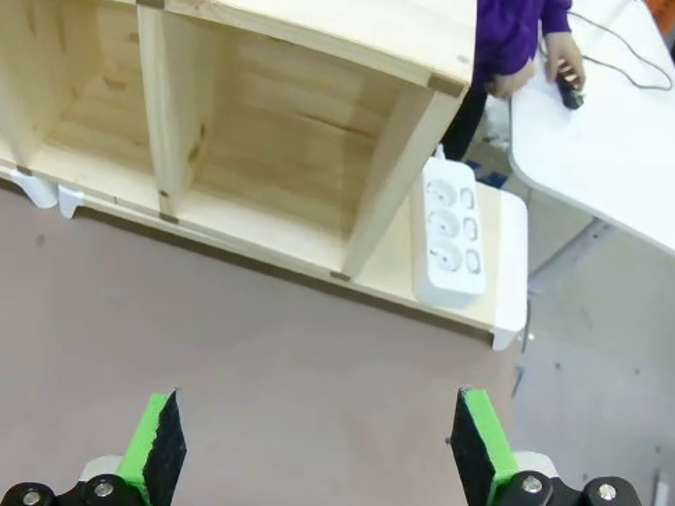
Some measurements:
Find the smooth white side table and give the pixel.

x=638, y=186

Guess how far the spot at x=112, y=309 is from the lens. No need to be exact. Reply in plain English.

50cm.

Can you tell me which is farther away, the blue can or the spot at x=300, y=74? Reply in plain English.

No blue can in view, so I can't say.

